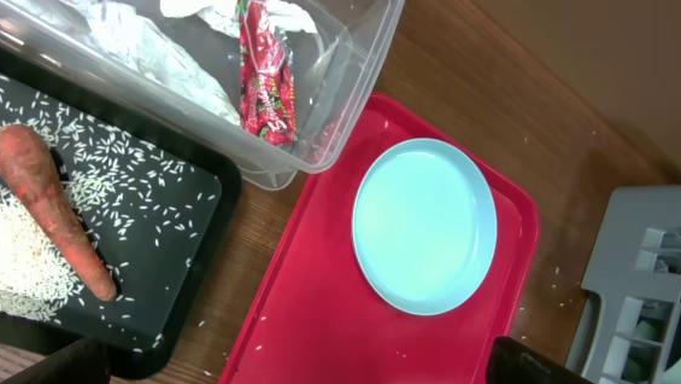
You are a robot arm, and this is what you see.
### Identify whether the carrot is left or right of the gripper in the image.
left

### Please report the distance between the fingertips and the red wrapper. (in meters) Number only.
0.303

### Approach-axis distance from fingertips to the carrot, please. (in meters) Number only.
0.189

